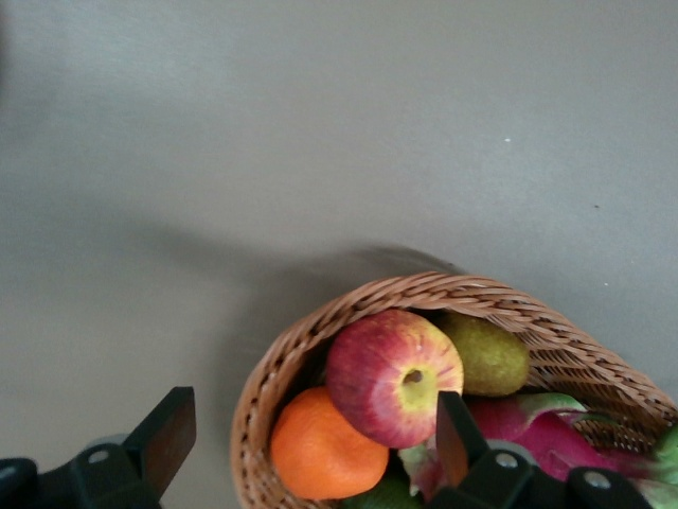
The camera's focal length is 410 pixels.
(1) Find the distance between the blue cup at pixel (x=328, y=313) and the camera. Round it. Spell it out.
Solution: blue cup not visible
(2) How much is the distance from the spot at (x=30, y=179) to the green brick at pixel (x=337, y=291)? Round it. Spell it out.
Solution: no green brick visible
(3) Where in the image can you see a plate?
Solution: no plate in view
